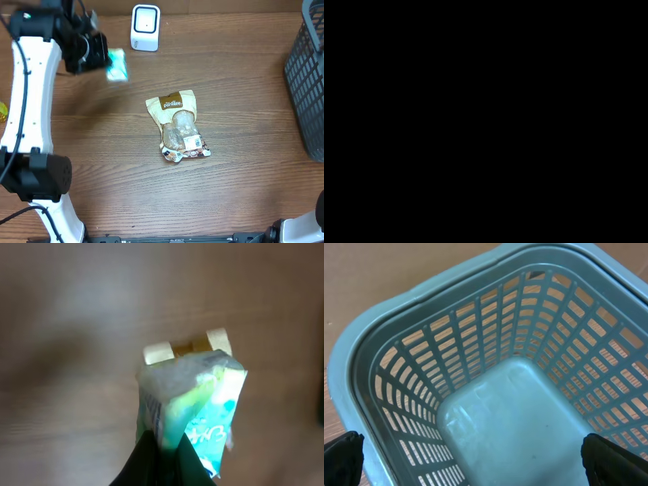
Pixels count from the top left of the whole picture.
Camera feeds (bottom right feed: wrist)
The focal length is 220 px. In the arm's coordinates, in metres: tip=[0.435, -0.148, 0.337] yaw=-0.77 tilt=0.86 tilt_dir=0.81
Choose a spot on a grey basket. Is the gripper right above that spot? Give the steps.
Grey basket: at (500, 405)
Going straight down, the gripper lands at: (479, 458)
Error right in the picture ≈ 0.040 m
Error up in the picture ≈ 0.095 m
Picture right, in the arm's axes = (cos(yaw), sin(yaw)) = (cos(-0.77), sin(-0.77)) = (0.718, -0.696)
Picture up, in the arm's axes = (-sin(yaw), cos(yaw)) = (0.696, 0.718)
Move = error right × picture right + error up × picture up = 0.040 × (0.718, -0.696) + 0.095 × (0.696, 0.718) = (0.095, 0.040) m
Target = tip + move = (0.435, -0.148) + (0.095, 0.040) = (0.530, -0.108) m
Distance to move = √(0.095² + 0.040²) = 0.103 m
Lined up (within 0.02 m)? 0.103 ≥ 0.02, so no
